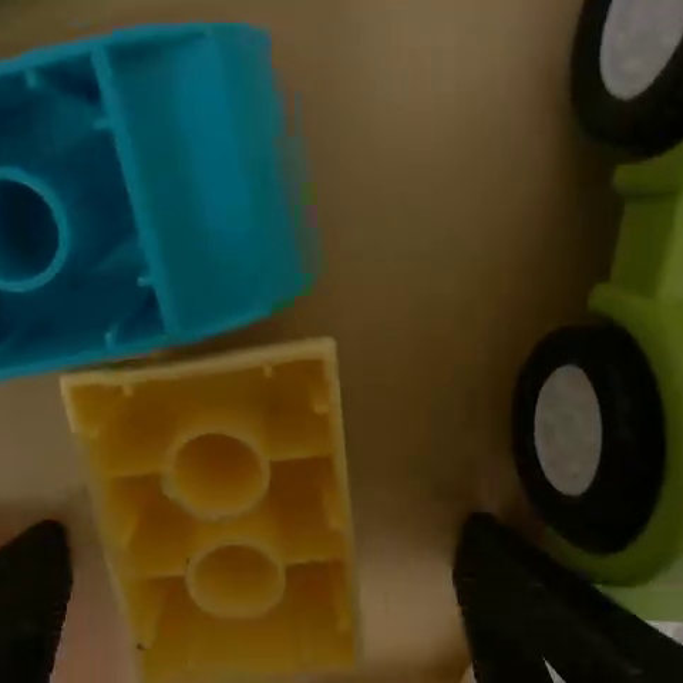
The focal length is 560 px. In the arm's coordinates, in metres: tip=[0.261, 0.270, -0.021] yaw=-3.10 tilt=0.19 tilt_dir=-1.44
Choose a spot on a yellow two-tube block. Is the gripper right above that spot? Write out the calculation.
Yellow two-tube block: at (221, 520)
Where the gripper would land: (264, 548)
Error right in the picture ≈ -0.005 m
Error up in the picture ≈ 0.017 m
Picture right, in the arm's axes = (cos(yaw), sin(yaw)) = (cos(-3.10), sin(-3.10)) = (-0.999, -0.042)
Picture up, in the arm's axes = (-sin(yaw), cos(yaw)) = (0.042, -0.999)
Move = error right · picture right + error up · picture up = -0.005 · (-0.999, -0.042) + 0.017 · (0.042, -0.999) = (0.006, -0.017) m
New position = tip + move = (0.261, 0.270) + (0.006, -0.017) = (0.267, 0.253) m
Length of the move = √(0.006² + (-0.017)²) = 0.018 m
Lined up (within 0.02 m)? 0.018 < 0.02, so yes
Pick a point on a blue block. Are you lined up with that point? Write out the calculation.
Blue block: at (205, 184)
Where the gripper would land: (264, 548)
Error right in the picture ≈ -0.005 m
Error up in the picture ≈ 0.060 m
Picture right, in the arm's axes = (cos(yaw), sin(yaw)) = (cos(-3.10), sin(-3.10)) = (-0.999, -0.042)
Picture up, in the arm's axes = (-sin(yaw), cos(yaw)) = (0.042, -0.999)
Move = error right · picture right + error up · picture up = -0.005 · (-0.999, -0.042) + 0.060 · (0.042, -0.999) = (0.008, -0.060) m
New position = tip + move = (0.261, 0.270) + (0.008, -0.060) = (0.269, 0.210) m
Length of the move = √(0.008² + (-0.060)²) = 0.061 m
Lined up (within 0.02 m)? 0.061 ≥ 0.02, so no
